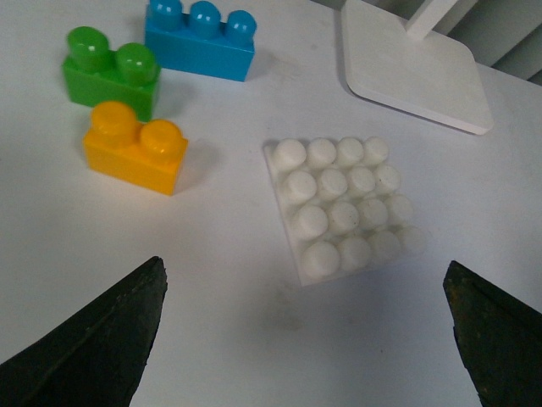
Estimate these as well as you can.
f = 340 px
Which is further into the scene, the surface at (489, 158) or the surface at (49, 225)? The surface at (489, 158)
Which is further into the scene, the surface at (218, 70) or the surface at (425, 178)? The surface at (425, 178)
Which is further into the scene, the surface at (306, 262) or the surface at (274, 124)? The surface at (274, 124)
